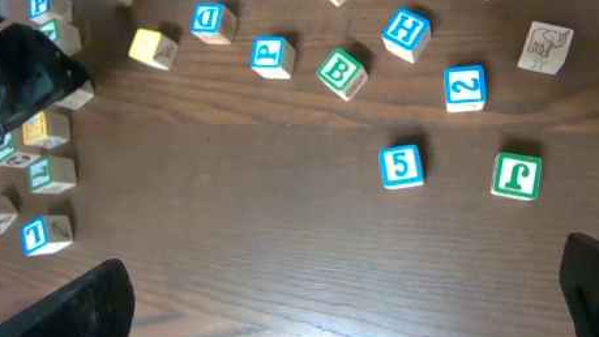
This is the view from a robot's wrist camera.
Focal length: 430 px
**If the yellow cube at [154, 48] were turned to face away from the pale picture cube at [548, 42], which way would it face in the image, left or right?
(A) right (B) left**
B

**If the yellow cube at [154, 48] were turned to face away from the pale picture cube at [548, 42], which way would it face in the image, right or left?
(A) left (B) right**
A

